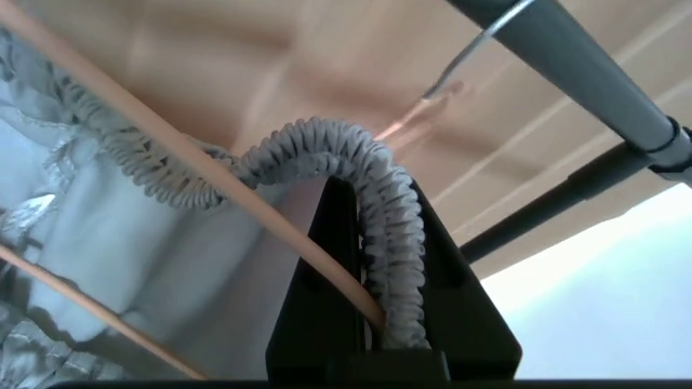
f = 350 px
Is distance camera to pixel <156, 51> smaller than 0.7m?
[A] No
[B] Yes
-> [B]
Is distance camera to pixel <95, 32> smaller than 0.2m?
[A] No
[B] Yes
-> [A]
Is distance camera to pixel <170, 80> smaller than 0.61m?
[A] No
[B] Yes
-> [B]
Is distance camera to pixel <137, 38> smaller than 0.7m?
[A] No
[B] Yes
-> [B]
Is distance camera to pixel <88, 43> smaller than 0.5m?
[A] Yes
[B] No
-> [A]
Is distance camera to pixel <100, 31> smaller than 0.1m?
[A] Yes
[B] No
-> [B]
